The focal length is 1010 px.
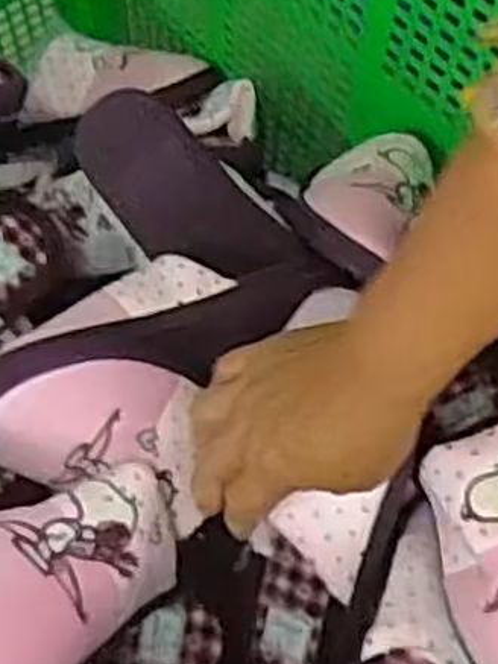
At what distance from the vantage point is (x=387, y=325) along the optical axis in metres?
0.43

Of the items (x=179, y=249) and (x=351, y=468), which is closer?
(x=351, y=468)

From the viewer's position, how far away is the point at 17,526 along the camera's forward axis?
504 mm

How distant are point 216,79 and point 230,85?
2.4 centimetres

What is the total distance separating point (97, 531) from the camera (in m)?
0.52

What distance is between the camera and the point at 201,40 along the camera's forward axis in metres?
0.84

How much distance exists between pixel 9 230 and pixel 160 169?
108mm

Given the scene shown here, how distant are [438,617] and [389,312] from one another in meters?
0.20

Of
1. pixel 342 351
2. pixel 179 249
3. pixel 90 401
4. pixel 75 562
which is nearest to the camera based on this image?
pixel 342 351

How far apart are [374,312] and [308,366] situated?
2.05 inches

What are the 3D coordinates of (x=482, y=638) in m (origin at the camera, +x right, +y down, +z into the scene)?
(0.109, 0.143, 0.506)

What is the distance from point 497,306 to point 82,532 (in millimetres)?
239

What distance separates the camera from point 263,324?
616mm

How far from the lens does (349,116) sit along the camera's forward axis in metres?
0.75

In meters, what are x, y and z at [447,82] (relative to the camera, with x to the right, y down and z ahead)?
(0.127, -0.160, 0.642)

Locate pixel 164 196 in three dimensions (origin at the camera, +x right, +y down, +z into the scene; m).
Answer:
(-0.056, -0.091, 0.667)

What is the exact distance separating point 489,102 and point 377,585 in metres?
0.34

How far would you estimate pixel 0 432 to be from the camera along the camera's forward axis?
1.847 ft

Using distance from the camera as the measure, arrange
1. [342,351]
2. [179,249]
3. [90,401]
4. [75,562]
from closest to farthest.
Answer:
[342,351]
[75,562]
[90,401]
[179,249]

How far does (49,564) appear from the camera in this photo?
0.50 metres

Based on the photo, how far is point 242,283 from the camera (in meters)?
0.63

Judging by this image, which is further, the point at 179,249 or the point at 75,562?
the point at 179,249

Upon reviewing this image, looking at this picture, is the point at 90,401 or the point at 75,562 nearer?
the point at 75,562
